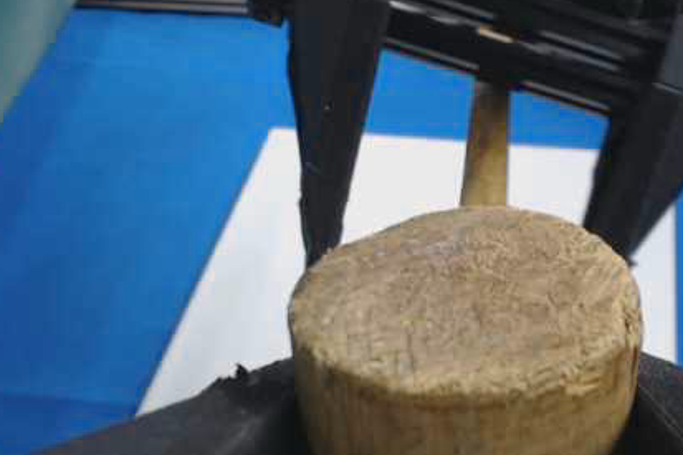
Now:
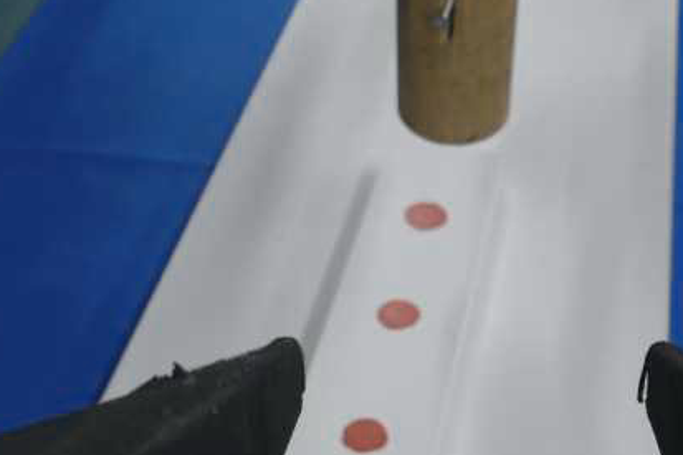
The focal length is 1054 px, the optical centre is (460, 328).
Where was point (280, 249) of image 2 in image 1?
out of view
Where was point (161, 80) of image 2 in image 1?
[85, 286]
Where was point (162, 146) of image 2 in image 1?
[82, 375]
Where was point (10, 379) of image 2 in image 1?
out of view
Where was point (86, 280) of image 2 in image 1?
out of view
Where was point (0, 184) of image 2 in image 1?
out of view
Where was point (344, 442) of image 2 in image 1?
out of view
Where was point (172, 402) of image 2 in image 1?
on the gripper
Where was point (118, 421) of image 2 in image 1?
on the gripper
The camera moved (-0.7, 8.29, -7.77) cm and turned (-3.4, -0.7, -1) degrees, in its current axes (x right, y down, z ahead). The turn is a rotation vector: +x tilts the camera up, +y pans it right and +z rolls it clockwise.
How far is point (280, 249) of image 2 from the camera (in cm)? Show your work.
Same point in image 1: out of view, so can't triangulate
Depth ≈ 47.8 cm
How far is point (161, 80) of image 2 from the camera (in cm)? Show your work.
Same point in image 1: (85, 286)
Lens distortion: small
With the camera's turn undone = (85, 286) rotated by (3.4, 0.7, 1) degrees = (99, 217)
Disparity in y = 217 - 80 = 137 px
Pixels from centre = 217 - 328 = -111 px
Depth = (focal length * move down - pixels from centre * move ahead) / disparity = (1054 * 8.29 - (-111) * (-7.77)) / 137 = (8737.66 - 862.47) / 137 = 7875.19 / 137 = 57.5 cm
